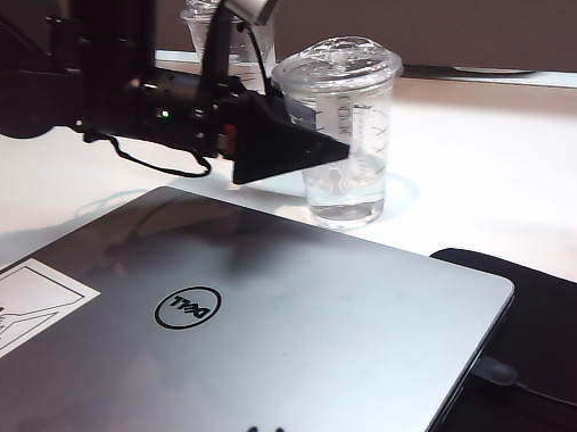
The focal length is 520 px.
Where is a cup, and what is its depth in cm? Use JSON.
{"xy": [339, 77], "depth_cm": 34.4}
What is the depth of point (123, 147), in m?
0.61
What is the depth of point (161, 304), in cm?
31.8
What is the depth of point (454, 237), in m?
0.39
